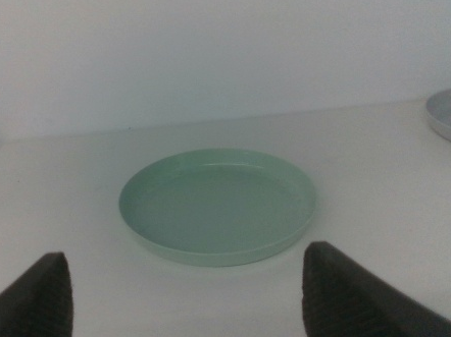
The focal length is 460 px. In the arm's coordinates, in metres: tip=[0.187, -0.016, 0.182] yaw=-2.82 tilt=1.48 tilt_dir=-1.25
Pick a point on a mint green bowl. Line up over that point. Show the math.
Mint green bowl: at (218, 203)
Where the gripper would land: below the image
Gap right in the image ≈ 0.035 m
Gap up in the image ≈ 0.308 m
Image right, in the arm's axes = (cos(yaw), sin(yaw)) = (cos(-2.82), sin(-2.82)) = (-0.949, -0.316)
Image up, in the arm's axes = (-sin(yaw), cos(yaw)) = (0.316, -0.949)
Move = gap right × image right + gap up × image up = 0.035 × (-0.949, -0.316) + 0.308 × (0.316, -0.949) = (0.064, -0.303) m
Goal = tip + move = (0.187, -0.016) + (0.064, -0.303) = (0.251, -0.319) m
Distance to move = √(0.064² + (-0.303)²) = 0.310 m
Lined up already (within 0.02 m)? 0.310 ≥ 0.02, so no
